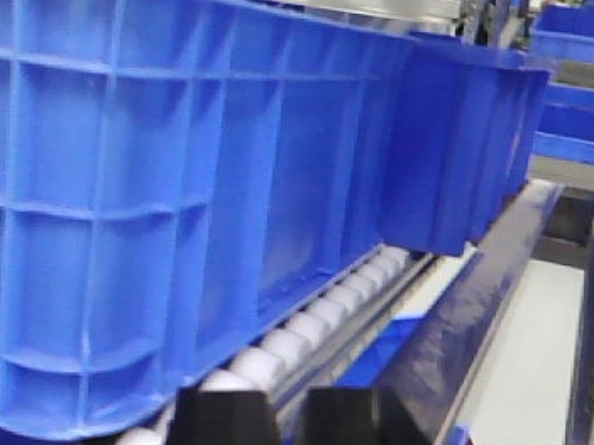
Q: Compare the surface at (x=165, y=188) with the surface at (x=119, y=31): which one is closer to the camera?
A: the surface at (x=119, y=31)
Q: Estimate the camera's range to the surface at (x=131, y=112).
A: 29.4 centimeters
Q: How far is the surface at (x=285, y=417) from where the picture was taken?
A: 41.0 centimeters
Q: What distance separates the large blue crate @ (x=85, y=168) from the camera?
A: 29.1 centimeters
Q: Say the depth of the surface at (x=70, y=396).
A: 30.8 centimeters
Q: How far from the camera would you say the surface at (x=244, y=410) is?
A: 10.7 centimeters
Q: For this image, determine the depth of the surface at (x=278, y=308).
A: 47.3 centimeters
